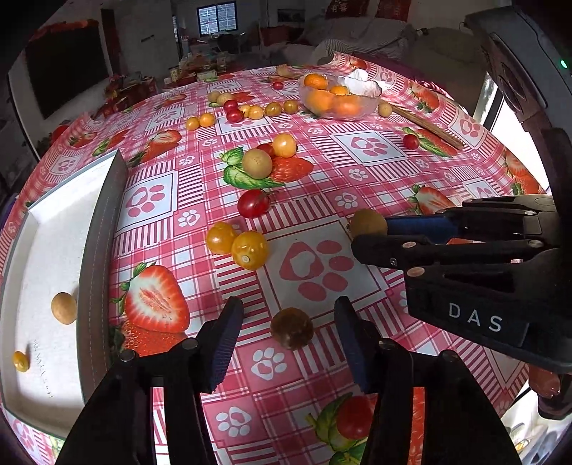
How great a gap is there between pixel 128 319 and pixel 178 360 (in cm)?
8.9

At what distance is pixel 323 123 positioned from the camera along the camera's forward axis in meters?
0.259

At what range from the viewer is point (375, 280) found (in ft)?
0.440

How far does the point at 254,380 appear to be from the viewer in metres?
0.101

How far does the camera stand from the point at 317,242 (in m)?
0.151

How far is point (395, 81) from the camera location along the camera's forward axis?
351 millimetres

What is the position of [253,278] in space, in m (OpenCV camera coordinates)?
(-0.022, 0.021, 0.136)

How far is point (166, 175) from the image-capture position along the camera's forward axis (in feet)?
0.661

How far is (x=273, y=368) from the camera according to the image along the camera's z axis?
4.13 inches

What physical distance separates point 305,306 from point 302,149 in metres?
0.165

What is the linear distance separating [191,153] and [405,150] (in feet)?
0.844

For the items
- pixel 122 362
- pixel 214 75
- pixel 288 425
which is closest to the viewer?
pixel 122 362

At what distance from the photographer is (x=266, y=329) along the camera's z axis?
11.8 cm

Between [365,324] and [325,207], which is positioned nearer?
[365,324]

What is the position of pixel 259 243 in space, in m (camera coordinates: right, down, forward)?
(-0.017, -0.001, 0.129)

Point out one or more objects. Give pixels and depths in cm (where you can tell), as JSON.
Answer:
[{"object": "tan fruit", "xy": [63, 308]}, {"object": "red tomato", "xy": [253, 203], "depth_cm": 15.1}, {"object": "wooden stick", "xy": [425, 125], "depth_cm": 26.9}, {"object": "white tray", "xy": [43, 272]}, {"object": "brown round fruit", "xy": [291, 328], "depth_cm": 10.2}]

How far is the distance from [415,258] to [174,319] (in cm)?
13.7

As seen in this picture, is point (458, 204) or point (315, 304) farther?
point (458, 204)
